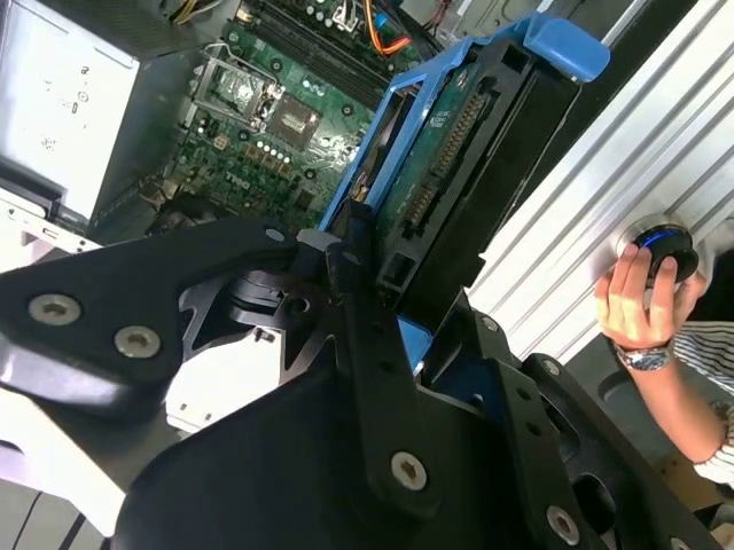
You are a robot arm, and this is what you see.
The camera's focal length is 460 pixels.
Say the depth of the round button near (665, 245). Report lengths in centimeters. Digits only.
46.7

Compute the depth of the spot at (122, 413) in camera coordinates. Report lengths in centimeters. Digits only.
6.4

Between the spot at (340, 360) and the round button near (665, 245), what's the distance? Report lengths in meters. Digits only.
0.500

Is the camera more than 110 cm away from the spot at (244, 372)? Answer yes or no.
no

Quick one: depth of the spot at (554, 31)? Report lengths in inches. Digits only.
3.9

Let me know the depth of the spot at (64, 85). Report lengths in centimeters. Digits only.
29.3

